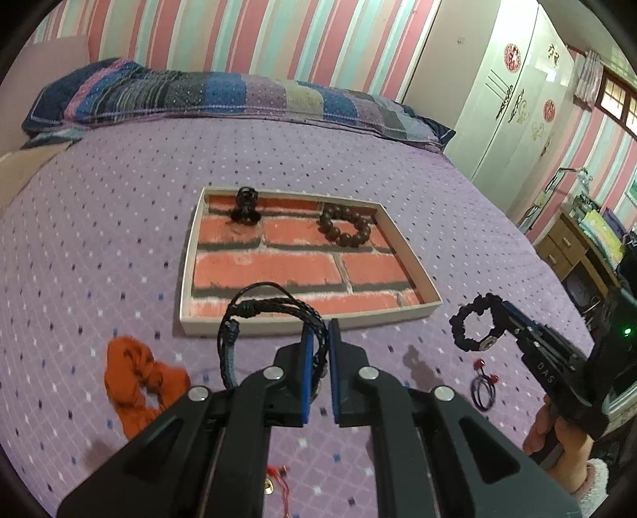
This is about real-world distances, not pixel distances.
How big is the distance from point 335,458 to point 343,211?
0.390 meters

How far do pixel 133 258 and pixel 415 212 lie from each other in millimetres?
589

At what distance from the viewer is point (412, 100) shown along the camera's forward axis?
1415 millimetres

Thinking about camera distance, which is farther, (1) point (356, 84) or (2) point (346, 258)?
(1) point (356, 84)

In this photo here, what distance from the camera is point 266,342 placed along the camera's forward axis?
0.815 ft

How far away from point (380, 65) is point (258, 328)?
1838 mm

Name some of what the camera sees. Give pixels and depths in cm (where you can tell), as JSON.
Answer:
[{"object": "braided cord bracelet", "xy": [271, 309]}, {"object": "brick-patterned tray", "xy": [410, 259], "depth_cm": 38.8}]

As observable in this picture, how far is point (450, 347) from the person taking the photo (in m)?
0.302

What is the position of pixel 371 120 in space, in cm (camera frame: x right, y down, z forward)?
(24.6, -66.5, 100.4)

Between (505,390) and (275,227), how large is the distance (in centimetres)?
45.6

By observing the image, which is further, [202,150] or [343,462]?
[202,150]

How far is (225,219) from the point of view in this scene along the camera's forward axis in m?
0.365

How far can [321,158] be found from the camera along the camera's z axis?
25.38 inches

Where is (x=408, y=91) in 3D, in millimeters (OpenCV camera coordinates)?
(670, -1280, 1428)

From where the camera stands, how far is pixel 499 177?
1507 millimetres

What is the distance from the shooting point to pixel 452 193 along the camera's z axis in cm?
78.8

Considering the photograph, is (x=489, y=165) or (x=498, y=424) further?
(x=489, y=165)

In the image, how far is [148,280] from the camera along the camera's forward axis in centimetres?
25.3
